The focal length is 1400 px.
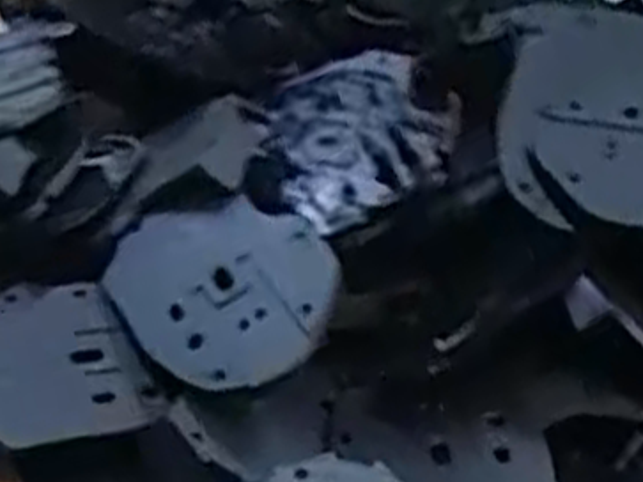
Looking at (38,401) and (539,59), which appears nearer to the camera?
(38,401)

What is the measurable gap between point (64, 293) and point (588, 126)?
0.214 meters

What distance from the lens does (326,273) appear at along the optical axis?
0.498 metres

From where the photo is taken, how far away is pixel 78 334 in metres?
0.517

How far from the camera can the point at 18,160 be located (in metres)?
0.567

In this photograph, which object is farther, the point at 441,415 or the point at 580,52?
the point at 580,52

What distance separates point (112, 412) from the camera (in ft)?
1.620

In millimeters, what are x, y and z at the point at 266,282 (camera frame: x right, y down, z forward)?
(-20, 15, 503)

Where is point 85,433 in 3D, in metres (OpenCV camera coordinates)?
(-0.083, 0.068, 0.487)

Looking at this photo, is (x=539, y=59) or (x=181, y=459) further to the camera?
(x=539, y=59)

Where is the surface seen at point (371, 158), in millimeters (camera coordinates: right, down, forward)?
(19, -31, 537)

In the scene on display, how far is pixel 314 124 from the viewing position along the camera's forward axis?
590 millimetres

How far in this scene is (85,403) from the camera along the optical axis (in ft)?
1.624

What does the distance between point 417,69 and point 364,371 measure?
14.9 centimetres

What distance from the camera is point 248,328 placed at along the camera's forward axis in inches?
19.70

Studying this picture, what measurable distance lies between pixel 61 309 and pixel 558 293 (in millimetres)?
189

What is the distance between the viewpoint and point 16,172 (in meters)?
0.568

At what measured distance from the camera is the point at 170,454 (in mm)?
485

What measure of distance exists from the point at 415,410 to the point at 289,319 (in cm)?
5.8

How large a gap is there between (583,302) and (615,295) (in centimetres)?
1.2

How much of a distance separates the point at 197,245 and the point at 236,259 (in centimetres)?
2.0
